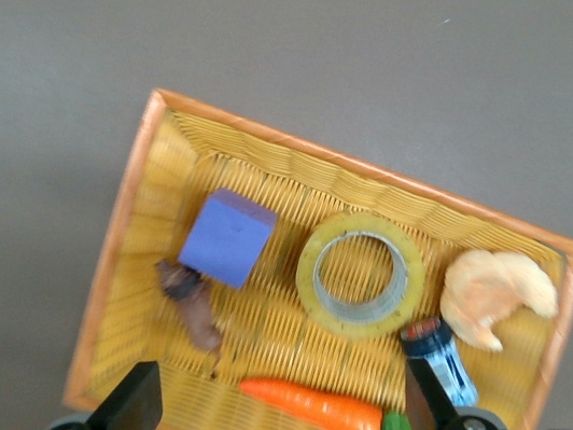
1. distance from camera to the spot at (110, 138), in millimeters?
420 millimeters or so.
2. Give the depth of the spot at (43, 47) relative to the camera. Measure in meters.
About 0.42 meters from the camera.
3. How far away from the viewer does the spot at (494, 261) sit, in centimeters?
Approximately 35 centimeters.
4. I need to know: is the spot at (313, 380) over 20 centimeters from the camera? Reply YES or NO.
YES
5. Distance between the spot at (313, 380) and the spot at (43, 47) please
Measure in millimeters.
It comes to 424 millimeters.
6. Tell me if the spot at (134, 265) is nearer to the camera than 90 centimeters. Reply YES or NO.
YES
